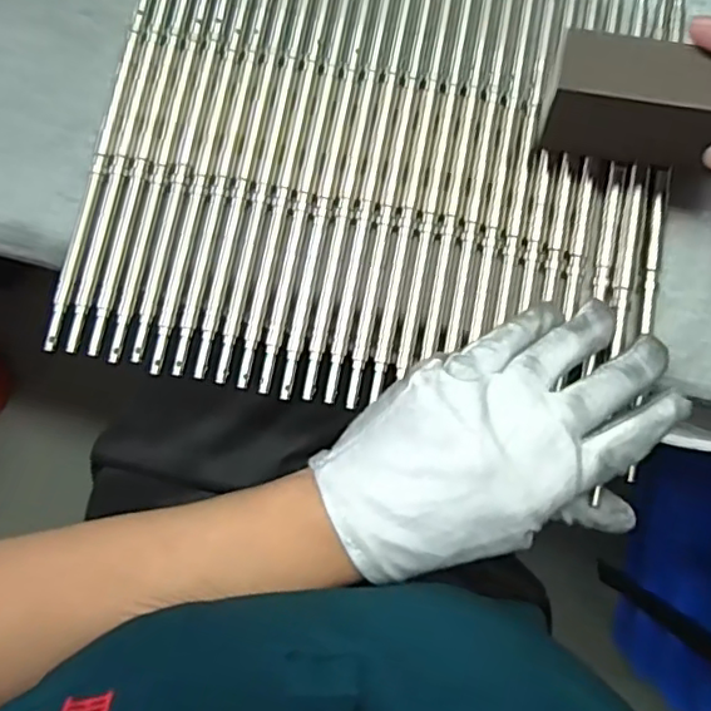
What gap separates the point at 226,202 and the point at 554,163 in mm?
155

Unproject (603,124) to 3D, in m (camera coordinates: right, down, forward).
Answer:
(0.119, -0.111, 0.321)

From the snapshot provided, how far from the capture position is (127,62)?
34.1cm

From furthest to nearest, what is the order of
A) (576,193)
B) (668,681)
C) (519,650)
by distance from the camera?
1. (668,681)
2. (576,193)
3. (519,650)

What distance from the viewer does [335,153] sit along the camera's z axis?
32.8 cm

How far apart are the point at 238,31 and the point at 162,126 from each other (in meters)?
0.061

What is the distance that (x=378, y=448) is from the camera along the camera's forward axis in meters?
0.283

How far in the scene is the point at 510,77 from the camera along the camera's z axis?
32.7 cm

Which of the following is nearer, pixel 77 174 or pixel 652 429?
pixel 652 429

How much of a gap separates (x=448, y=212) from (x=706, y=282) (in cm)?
12.2

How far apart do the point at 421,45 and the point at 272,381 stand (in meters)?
0.177

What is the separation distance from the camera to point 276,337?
322mm

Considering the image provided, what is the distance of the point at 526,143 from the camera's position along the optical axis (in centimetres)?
32.2

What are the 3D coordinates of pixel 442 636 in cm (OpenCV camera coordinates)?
(3.2, 9.9, 26.0)

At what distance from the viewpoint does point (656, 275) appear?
0.312 m

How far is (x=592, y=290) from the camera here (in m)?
0.313

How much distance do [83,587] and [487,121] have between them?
264 mm

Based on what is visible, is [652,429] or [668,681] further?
[668,681]

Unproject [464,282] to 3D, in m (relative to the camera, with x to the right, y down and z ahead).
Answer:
(0.051, -0.035, 0.317)

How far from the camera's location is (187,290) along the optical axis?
1.068 ft

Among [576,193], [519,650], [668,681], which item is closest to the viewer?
[519,650]

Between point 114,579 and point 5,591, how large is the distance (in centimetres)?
4.3
